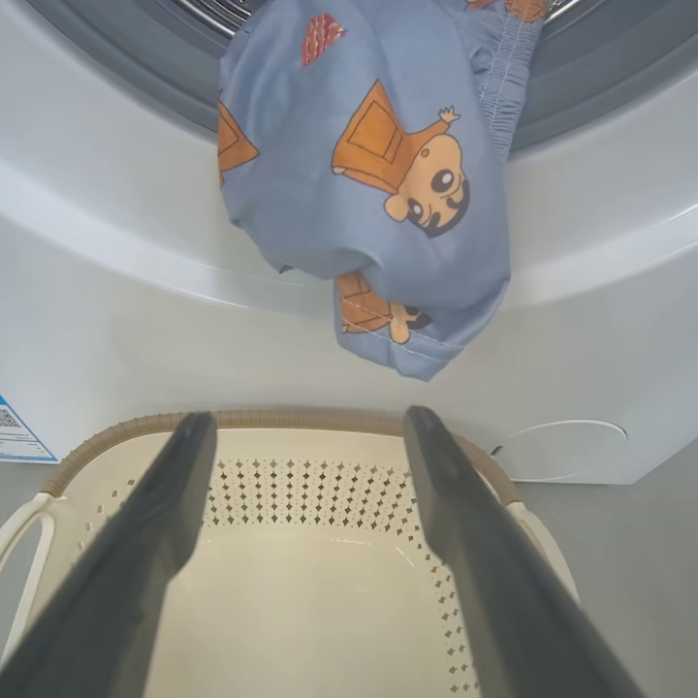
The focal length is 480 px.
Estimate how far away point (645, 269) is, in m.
0.221
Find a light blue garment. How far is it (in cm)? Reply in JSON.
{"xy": [360, 185], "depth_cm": 13.8}
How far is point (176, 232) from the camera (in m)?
0.230
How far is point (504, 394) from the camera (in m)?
0.306
